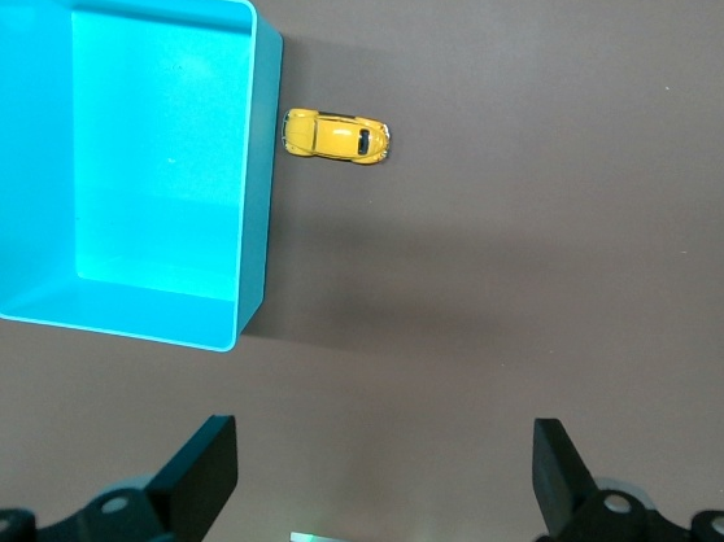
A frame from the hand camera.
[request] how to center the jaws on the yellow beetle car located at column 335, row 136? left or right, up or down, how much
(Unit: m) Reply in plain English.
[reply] Getting the TCP in line with the yellow beetle car located at column 335, row 136 takes 0.07 metres left and 0.13 metres up.
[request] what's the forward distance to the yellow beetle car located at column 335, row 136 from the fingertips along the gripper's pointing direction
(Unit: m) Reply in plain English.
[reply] The gripper's remaining advance to be level with the yellow beetle car located at column 335, row 136 is 0.35 metres.
